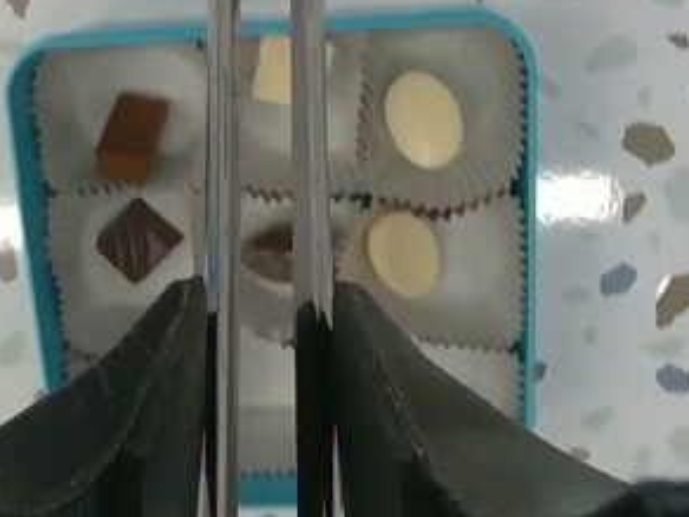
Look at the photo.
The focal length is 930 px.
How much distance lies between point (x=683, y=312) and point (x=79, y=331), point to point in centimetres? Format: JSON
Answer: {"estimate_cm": 25}
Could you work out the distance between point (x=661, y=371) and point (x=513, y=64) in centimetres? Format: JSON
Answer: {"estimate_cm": 15}
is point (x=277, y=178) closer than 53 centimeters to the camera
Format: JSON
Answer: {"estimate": true}
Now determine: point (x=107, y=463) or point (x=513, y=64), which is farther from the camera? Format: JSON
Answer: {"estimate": "point (x=513, y=64)"}
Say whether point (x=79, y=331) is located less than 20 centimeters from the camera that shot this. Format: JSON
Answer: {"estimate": false}
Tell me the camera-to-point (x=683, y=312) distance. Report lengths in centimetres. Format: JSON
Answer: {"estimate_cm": 40}
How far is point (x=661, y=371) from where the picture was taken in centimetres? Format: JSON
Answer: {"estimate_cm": 40}
